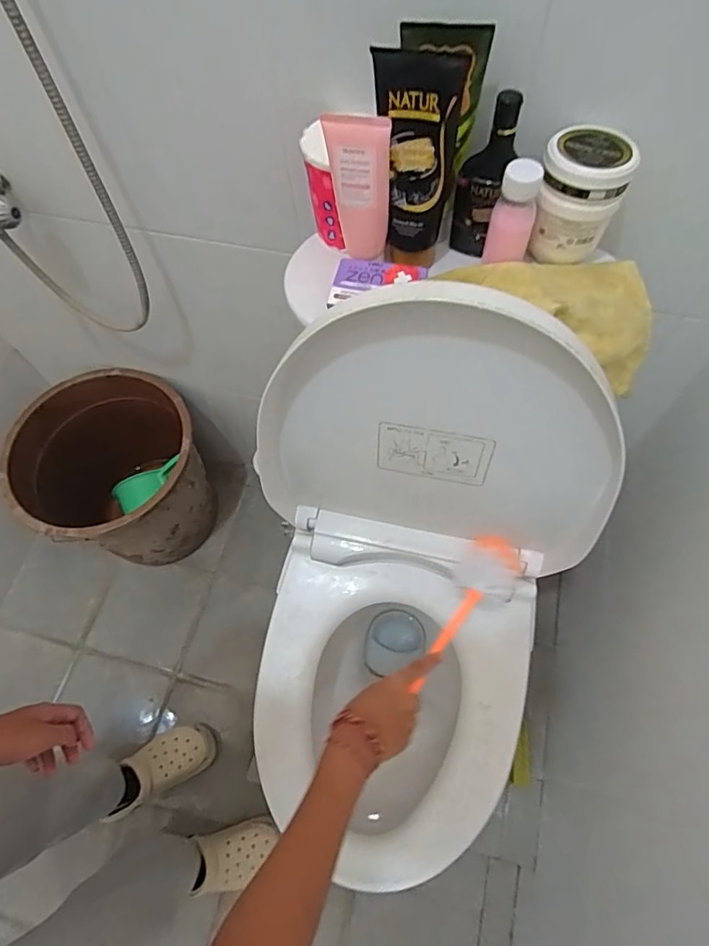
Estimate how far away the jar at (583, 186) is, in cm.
48.7
